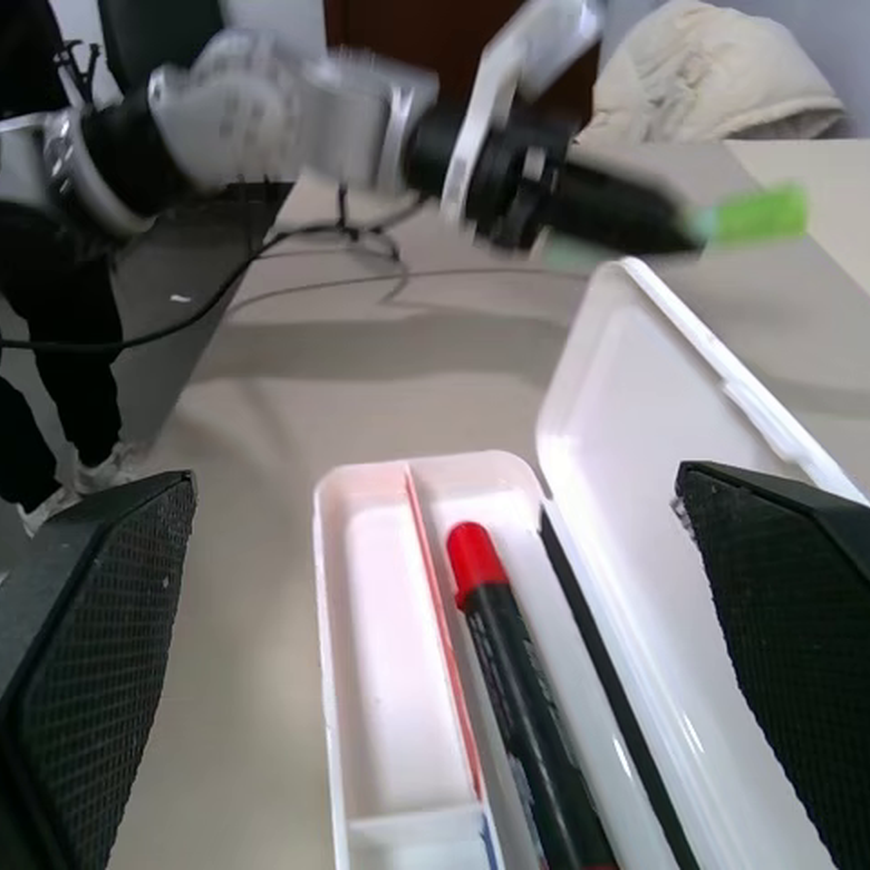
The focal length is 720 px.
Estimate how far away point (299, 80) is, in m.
0.322
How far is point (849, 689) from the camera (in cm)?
6.7
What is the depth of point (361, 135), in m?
0.328
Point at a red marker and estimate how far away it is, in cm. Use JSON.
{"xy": [568, 834], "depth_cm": 19.0}
